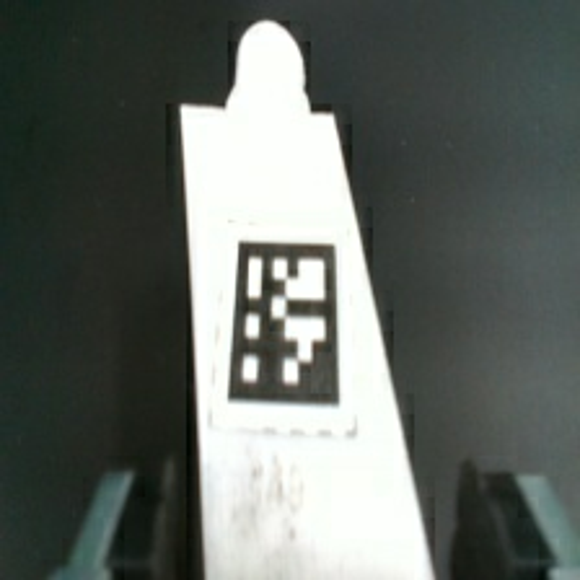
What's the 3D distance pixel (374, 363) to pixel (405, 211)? approx. 6.6cm
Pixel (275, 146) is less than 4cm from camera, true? nope
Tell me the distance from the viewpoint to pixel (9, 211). approx. 13.0cm
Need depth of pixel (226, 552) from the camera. approx. 6.2cm
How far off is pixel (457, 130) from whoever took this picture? approx. 14.1cm
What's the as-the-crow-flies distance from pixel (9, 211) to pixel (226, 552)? approx. 11.2cm
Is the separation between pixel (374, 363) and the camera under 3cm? nope
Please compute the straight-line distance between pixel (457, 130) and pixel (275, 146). approx. 7.9cm
